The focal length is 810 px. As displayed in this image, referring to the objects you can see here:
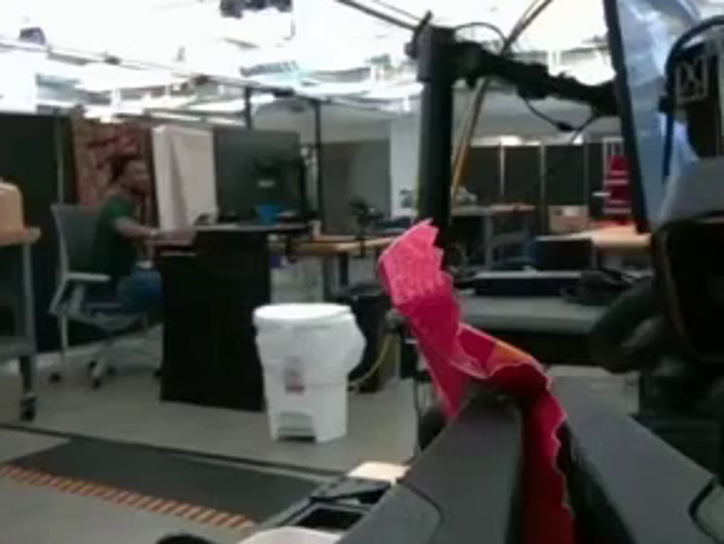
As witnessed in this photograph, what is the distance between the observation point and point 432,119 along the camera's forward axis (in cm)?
116.8

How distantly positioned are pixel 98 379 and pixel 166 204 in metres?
1.180

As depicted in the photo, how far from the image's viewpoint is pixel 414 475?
0.252 feet

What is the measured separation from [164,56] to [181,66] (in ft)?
0.425

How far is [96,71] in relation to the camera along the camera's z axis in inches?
228.62

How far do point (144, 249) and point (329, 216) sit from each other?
116.9 cm

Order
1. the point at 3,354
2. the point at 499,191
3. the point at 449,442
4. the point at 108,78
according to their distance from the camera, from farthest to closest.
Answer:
the point at 108,78, the point at 499,191, the point at 3,354, the point at 449,442

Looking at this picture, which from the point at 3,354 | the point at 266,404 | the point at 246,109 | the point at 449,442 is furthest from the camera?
the point at 246,109

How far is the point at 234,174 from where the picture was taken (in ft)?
16.575

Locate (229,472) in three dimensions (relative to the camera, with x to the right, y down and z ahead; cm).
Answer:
(-55.8, 86.1, 357.6)

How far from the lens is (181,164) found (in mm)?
5367

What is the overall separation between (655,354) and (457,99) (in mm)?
1014

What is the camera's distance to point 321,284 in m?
4.842

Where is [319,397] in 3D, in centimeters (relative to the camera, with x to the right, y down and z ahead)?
(-19.0, 59.4, 390.6)

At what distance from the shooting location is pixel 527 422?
0.298ft

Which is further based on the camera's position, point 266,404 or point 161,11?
point 161,11

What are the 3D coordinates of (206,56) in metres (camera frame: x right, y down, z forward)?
(-1.050, -1.486, 5.756)

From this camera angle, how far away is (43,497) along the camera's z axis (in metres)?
3.407

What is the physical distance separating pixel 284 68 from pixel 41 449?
298.9 centimetres

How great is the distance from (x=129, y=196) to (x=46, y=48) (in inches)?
44.48

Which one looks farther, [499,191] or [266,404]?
[499,191]

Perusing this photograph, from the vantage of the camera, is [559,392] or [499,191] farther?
[499,191]

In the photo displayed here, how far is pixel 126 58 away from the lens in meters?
5.660
